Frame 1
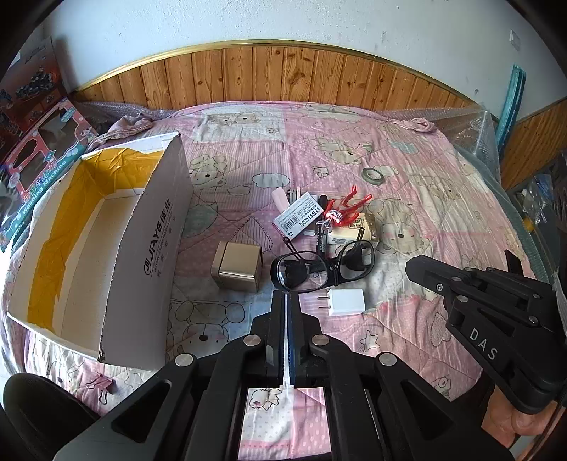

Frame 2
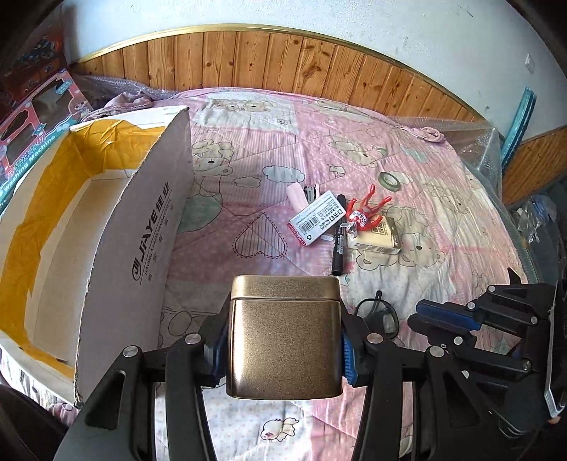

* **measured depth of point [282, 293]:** 87 millimeters
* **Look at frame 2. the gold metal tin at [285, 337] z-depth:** 78 millimeters
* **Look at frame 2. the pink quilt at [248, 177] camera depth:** 329 millimeters
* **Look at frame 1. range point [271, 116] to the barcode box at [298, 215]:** 418 millimeters
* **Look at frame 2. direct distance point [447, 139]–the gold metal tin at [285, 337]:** 972 millimeters
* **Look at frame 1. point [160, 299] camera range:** 218 millimeters
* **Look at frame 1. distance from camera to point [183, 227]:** 317 millimeters
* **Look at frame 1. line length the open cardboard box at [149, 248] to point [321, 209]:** 237 millimeters
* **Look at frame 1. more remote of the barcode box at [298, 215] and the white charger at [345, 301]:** the barcode box
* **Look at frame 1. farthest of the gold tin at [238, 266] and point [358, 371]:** the gold tin at [238, 266]
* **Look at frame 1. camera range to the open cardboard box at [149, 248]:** 201 millimeters
